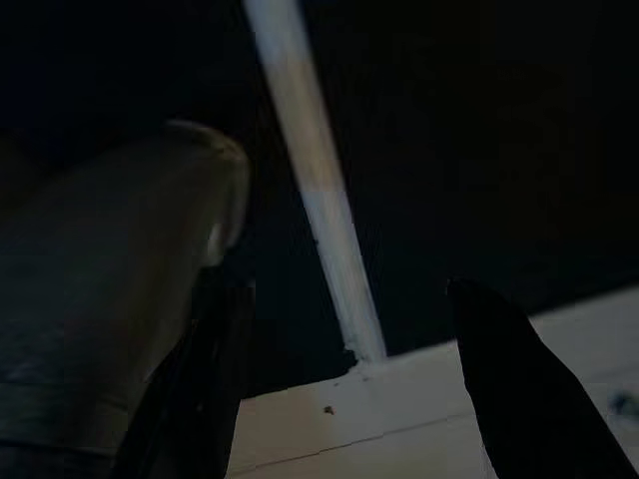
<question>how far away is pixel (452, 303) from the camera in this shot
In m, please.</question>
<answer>I'd estimate 0.098 m.</answer>
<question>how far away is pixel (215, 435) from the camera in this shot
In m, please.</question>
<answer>I'd estimate 0.074 m.</answer>
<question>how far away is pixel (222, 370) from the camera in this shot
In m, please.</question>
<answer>I'd estimate 0.074 m.</answer>
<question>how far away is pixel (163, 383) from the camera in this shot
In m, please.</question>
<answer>I'd estimate 0.067 m.</answer>
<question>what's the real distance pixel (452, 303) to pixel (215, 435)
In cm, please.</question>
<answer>Close to 6.1 cm.</answer>
